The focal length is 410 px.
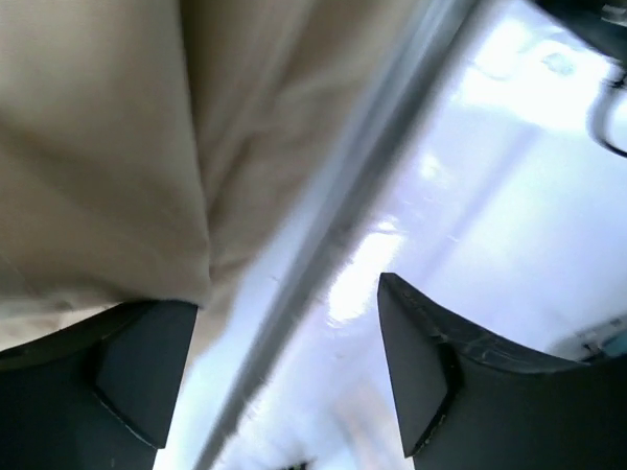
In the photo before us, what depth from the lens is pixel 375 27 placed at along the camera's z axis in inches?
5.19

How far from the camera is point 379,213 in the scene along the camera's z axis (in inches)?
7.82

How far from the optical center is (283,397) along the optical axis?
0.289m

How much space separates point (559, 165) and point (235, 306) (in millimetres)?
200

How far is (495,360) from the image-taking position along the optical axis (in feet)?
0.232

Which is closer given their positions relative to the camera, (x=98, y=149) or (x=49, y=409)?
(x=49, y=409)

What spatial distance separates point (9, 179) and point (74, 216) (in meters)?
0.018

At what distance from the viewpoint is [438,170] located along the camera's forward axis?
19.6 cm

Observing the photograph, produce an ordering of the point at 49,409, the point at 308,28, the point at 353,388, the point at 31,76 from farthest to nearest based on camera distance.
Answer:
the point at 353,388 → the point at 308,28 → the point at 31,76 → the point at 49,409

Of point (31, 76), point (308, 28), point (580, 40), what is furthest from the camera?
point (580, 40)

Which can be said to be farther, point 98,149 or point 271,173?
point 271,173

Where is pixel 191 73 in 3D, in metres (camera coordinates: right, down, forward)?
(-0.035, -0.046, 0.116)

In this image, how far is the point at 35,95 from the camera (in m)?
0.098

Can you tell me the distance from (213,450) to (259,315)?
164 millimetres

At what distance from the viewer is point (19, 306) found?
0.120 meters

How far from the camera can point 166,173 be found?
119 mm

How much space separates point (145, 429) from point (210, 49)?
0.103 metres

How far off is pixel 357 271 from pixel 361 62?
0.116 meters

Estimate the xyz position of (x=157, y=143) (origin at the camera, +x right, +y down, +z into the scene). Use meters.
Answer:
(-0.044, -0.026, 0.114)

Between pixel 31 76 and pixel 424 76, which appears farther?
pixel 424 76

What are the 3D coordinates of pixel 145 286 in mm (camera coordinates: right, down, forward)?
(-52, 16, 126)

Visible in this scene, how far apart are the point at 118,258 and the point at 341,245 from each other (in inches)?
4.31

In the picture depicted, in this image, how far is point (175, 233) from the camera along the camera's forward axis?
5.05 inches
